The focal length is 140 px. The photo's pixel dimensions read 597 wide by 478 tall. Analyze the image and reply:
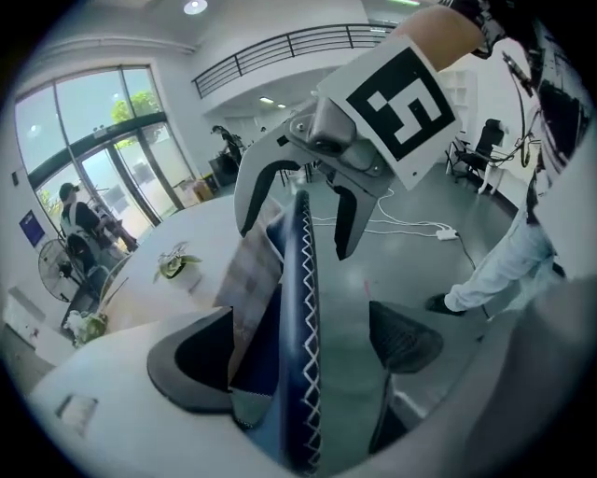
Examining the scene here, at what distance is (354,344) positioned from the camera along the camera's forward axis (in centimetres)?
66.9

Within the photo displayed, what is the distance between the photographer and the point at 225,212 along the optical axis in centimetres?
40.3

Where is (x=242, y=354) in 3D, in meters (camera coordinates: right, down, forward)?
(-0.117, 0.242, 0.233)

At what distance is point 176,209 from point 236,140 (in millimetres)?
2587

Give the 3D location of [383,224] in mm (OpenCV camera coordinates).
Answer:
(842, -136, 1276)

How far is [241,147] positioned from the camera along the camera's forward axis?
3.62m

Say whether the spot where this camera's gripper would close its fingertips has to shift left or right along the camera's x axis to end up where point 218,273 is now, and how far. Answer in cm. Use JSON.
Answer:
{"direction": "left", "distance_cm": 15.3}

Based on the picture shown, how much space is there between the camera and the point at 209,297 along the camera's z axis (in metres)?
0.20

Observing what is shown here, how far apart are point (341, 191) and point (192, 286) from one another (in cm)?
29.0

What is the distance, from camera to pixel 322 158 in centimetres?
11.8

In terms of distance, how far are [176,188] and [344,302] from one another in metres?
4.33

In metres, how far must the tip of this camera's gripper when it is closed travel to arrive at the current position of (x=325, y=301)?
0.90

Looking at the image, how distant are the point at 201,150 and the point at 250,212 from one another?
201.32 inches

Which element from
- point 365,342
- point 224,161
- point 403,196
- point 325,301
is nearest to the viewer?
point 365,342

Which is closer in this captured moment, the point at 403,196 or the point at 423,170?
the point at 423,170

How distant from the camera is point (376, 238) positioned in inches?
46.49

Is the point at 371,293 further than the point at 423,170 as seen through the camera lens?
Yes

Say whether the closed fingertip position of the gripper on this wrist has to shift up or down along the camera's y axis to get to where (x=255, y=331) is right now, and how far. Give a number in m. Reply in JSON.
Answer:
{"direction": "down", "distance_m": 0.154}

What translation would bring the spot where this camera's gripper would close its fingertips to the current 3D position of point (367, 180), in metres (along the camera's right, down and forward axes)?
(0.059, -0.110, 0.016)

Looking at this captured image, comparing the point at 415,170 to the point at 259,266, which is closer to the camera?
the point at 415,170

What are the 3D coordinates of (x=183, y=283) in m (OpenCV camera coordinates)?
(-0.221, 0.086, 0.218)

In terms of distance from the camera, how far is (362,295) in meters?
0.87

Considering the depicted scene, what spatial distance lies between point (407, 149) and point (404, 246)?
124.0 cm

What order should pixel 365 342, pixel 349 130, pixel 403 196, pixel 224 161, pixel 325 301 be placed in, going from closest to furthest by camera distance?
pixel 349 130
pixel 365 342
pixel 325 301
pixel 403 196
pixel 224 161

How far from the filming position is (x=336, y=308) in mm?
855

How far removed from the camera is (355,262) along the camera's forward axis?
3.490 feet

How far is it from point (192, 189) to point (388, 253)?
397.2cm
